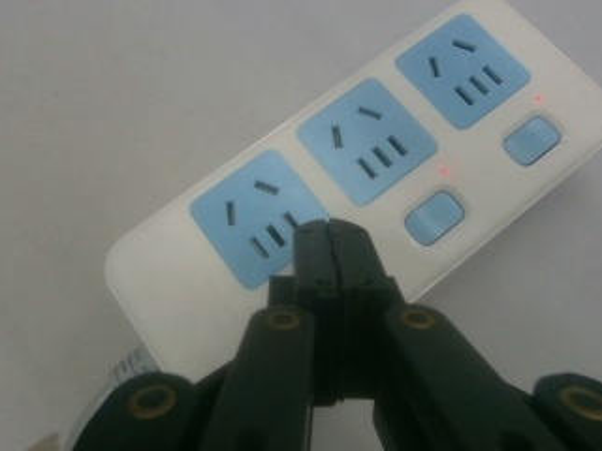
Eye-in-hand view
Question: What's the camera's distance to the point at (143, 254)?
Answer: around 123 millimeters

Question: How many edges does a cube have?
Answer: Twelve edges

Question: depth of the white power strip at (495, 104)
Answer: around 135 millimeters

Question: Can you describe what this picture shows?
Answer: A dark robot gripper is seen from above a white power strip with three blue socket panels and two blue switches, lying on a plain grey-white surface.

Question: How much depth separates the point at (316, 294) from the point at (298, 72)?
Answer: around 94 millimeters

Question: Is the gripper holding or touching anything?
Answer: Its closed fingers are over part of the item below, but it's not clear whether they are touching it, and nothing appears to be held.

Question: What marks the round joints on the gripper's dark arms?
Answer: They have brassy, gold-coloured rings on them.

